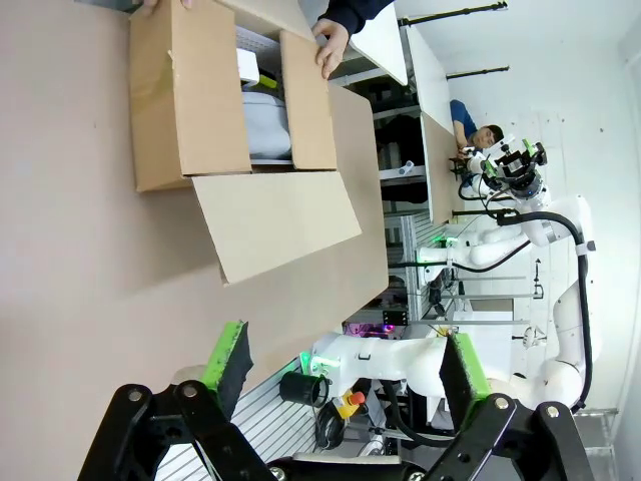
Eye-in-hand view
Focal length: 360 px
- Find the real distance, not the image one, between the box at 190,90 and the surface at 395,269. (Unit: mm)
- 1664 millimetres or so.
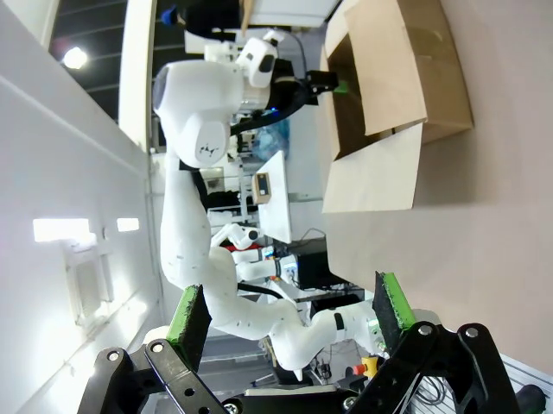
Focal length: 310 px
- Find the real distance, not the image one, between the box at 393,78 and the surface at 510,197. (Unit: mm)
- 243 millimetres or so.
